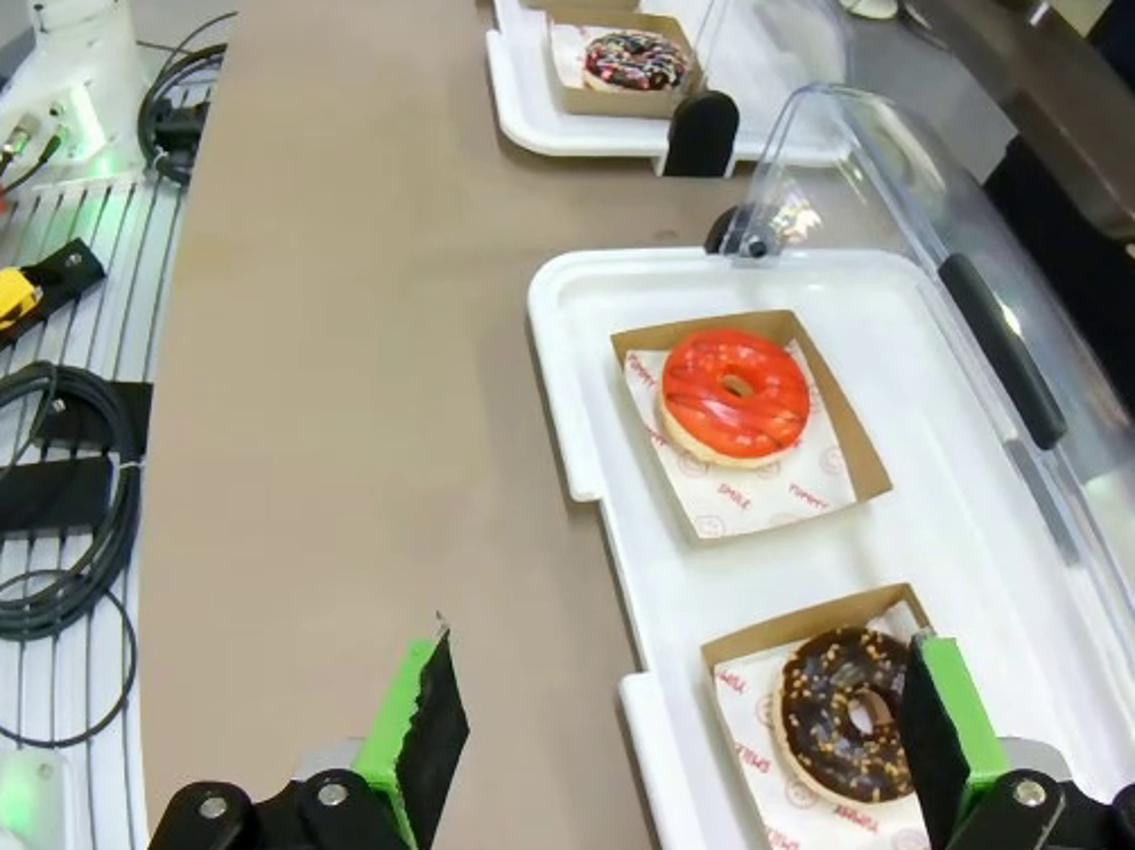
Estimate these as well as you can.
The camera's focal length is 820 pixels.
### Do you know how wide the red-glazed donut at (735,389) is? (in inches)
My estimate is 3.5in.

